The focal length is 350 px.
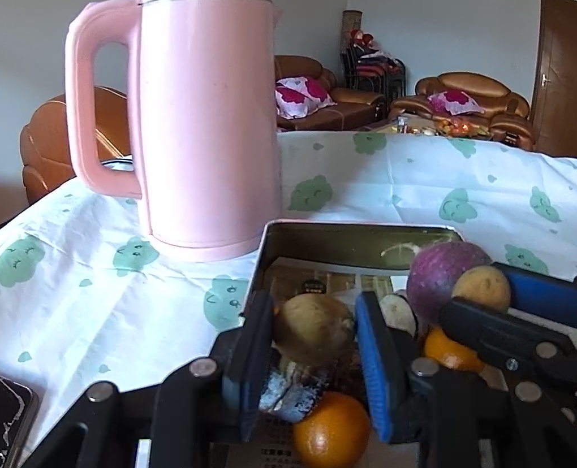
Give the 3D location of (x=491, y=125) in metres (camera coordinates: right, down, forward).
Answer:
(1.924, -1.017, 2.759)

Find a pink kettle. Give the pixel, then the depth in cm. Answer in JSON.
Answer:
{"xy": [205, 122], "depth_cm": 24.6}

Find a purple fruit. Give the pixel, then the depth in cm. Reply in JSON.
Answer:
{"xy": [440, 281], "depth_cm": 15.3}

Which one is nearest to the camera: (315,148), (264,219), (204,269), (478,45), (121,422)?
(121,422)

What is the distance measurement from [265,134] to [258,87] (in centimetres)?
4.4

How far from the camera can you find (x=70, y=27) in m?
0.19

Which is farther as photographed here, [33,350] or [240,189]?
[240,189]

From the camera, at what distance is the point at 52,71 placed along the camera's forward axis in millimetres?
1645

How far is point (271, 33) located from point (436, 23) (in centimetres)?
437.5

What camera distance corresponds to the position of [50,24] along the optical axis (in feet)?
4.88

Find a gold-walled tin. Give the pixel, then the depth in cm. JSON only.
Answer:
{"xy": [358, 235], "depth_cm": 25.6}

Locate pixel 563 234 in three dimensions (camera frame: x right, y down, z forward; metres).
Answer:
(0.329, 0.005, 0.320)

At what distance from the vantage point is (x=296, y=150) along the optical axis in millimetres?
417

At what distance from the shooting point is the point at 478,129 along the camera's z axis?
2.09m

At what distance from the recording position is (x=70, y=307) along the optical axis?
23.1 cm

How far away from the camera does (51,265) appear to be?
257mm

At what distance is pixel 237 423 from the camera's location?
0.229 ft

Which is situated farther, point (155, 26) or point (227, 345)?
point (155, 26)

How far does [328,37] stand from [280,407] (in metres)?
4.54

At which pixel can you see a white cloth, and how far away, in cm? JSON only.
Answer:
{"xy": [437, 190], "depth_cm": 39.0}

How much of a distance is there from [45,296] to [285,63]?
328.4cm
